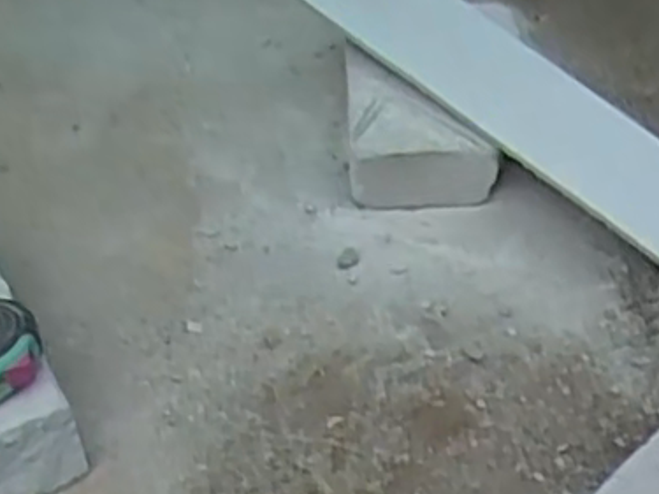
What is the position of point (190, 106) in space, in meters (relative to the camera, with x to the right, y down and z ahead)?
(-0.144, -0.146, 1.084)

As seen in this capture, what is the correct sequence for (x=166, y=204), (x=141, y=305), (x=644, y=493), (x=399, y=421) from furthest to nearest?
(x=166, y=204)
(x=141, y=305)
(x=399, y=421)
(x=644, y=493)

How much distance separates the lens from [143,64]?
110.7 cm

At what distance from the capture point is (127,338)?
820 mm

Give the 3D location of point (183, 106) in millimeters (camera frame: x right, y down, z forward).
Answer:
(-151, -146, 1081)

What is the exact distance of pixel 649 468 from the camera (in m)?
0.63

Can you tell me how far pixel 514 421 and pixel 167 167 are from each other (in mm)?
419

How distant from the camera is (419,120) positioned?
0.91 meters

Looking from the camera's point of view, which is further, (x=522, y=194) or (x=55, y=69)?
(x=55, y=69)

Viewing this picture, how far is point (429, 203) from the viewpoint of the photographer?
36.71 inches

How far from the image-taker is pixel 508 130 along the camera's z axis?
0.96 meters

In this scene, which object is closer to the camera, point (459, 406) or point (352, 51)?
point (459, 406)

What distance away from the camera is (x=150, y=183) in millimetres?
966

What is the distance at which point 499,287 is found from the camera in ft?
2.83

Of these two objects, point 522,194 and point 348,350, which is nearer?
point 348,350

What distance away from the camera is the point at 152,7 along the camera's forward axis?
3.814 feet

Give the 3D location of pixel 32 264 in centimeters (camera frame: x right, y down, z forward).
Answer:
(-25.4, 1.5, 88.2)

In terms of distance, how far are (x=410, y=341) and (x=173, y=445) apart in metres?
0.20

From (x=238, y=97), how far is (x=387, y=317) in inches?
14.19

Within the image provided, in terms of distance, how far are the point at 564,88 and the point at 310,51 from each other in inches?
11.50

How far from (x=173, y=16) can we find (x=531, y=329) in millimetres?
558

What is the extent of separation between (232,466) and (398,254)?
262 millimetres

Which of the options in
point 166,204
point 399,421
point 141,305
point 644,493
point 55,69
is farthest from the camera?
point 55,69
